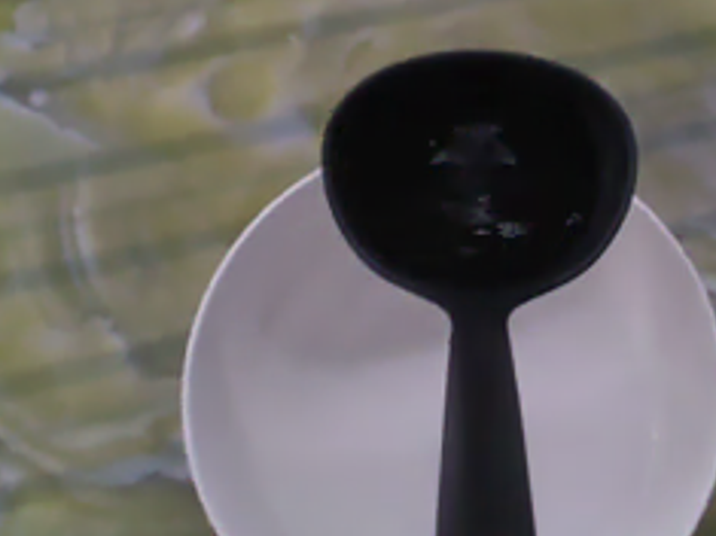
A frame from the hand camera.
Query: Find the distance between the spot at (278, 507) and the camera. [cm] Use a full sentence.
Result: The picture puts the spot at (278, 507) at a depth of 48.6 centimetres.
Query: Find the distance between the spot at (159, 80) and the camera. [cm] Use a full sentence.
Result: The picture puts the spot at (159, 80) at a depth of 57.2 centimetres.
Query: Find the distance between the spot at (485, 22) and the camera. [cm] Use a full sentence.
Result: The picture puts the spot at (485, 22) at a depth of 57.6 centimetres.
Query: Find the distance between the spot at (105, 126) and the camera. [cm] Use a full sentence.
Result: The picture puts the spot at (105, 126) at a depth of 56.8 centimetres.
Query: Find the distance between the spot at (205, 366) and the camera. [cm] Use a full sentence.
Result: The picture puts the spot at (205, 366) at a depth of 47.2 centimetres.
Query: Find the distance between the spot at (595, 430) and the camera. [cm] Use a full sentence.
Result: The picture puts the spot at (595, 430) at a depth of 51.7 centimetres.
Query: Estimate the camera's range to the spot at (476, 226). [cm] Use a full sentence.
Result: The picture puts the spot at (476, 226) at a depth of 27.6 centimetres.
